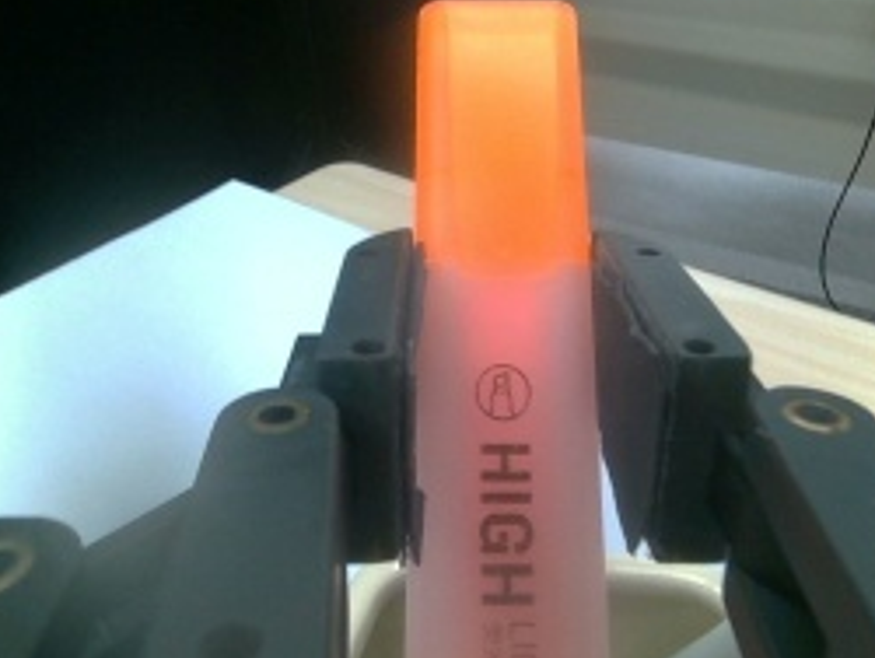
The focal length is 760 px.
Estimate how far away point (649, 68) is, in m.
1.45
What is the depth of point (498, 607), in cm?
7.6
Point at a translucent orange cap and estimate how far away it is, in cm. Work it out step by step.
Position in the image: (502, 166)
Endpoints: (504, 1), (504, 271)
Span in pixels = 271 - 1 = 270 px
Physical span ≈ 3.3 cm
Depth = focal length × physical span / span in pixels = 760 × 3.3 / 270 = 9.3 cm
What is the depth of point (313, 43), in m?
1.05
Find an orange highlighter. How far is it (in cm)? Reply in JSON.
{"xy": [505, 593], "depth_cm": 7.6}
